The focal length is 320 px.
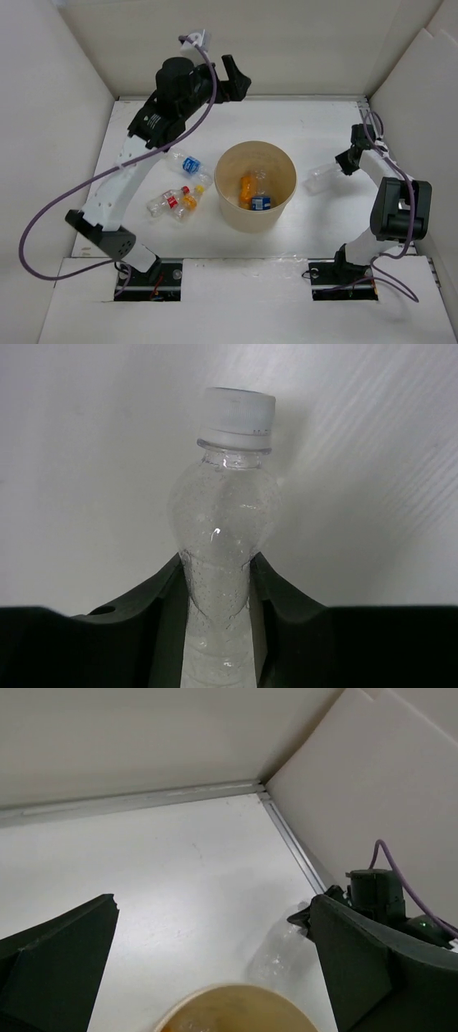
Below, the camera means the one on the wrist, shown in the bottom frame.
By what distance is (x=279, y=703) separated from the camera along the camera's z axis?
2.346ft

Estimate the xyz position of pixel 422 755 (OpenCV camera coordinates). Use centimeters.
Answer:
(40.5, -21.8, 67.6)

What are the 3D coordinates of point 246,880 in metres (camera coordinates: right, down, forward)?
(0.039, 0.048, 0.741)

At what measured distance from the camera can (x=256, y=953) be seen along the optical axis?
658 millimetres

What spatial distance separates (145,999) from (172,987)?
2.05 inches

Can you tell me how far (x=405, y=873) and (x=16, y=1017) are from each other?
0.799 m

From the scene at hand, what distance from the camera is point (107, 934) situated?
0.138 meters

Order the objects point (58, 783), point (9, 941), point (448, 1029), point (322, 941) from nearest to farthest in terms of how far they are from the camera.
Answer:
point (448, 1029)
point (9, 941)
point (322, 941)
point (58, 783)

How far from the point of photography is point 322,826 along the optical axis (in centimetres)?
87.7

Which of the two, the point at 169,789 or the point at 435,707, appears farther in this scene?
the point at 169,789

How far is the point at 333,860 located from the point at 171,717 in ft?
1.773

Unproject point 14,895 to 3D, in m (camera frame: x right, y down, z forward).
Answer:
(-0.353, 0.059, 0.519)

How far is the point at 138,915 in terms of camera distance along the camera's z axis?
59.2cm

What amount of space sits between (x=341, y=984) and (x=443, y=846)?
2.276 feet

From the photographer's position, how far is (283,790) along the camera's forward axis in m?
0.958

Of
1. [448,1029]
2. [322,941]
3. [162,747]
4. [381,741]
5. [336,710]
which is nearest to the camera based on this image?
[448,1029]

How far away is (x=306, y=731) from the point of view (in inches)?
34.16

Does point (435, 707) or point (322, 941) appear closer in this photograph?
point (322, 941)

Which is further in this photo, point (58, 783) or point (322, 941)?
point (58, 783)

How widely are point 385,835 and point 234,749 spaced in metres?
0.412

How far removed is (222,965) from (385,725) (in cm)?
62.9

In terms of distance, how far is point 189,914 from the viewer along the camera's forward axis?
638 millimetres

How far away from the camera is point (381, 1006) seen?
8.2cm
